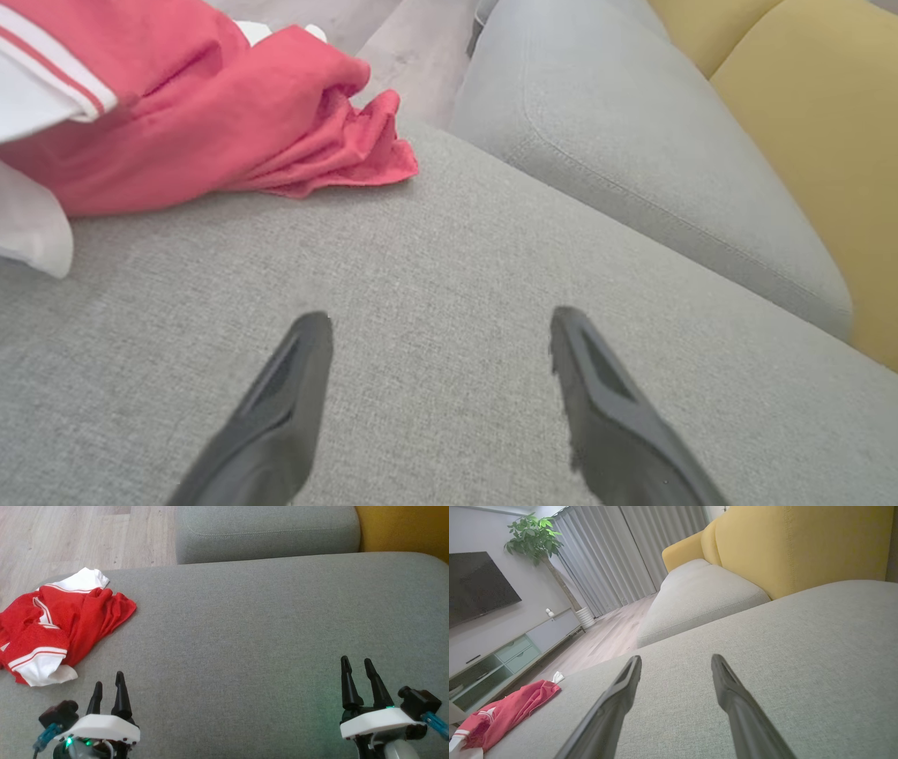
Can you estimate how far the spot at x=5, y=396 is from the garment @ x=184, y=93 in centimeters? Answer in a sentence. That's roughly 14.5 centimetres.
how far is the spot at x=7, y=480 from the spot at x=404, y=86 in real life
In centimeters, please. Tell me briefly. 138.3 centimetres
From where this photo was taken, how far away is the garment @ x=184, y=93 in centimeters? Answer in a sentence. It's roughly 25.1 centimetres from the lens.
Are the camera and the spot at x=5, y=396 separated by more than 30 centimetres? no
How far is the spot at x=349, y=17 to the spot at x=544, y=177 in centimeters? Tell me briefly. 118.8 centimetres or so.
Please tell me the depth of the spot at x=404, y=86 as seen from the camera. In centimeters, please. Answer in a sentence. Its depth is about 144.4 centimetres.
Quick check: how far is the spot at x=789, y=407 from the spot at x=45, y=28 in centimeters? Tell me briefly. Looks like 42.7 centimetres.
